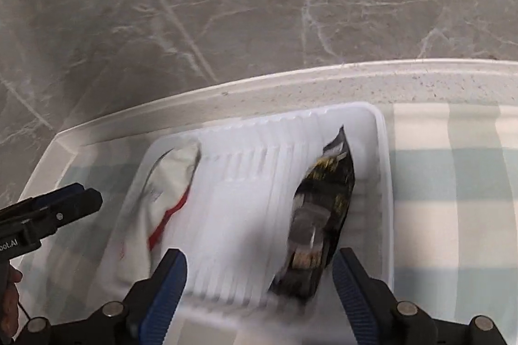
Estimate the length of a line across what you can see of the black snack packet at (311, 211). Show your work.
Real size: about 4.0 cm
Endpoints: (293, 206), (344, 220)
Size in the image = sqrt((344 - 293)^2 + (220 - 206)^2) = 53 px
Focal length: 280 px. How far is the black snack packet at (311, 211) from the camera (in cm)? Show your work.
Depth = focal length * real size / size in the image = 280 * 4.0 / 53 = 21.1 cm
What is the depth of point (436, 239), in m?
0.180
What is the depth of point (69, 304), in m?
0.293
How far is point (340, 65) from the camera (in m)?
0.242
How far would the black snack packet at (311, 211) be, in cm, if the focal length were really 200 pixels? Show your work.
Depth = focal length * real size / size in the image = 200 * 4.0 / 53 = 15.1 cm
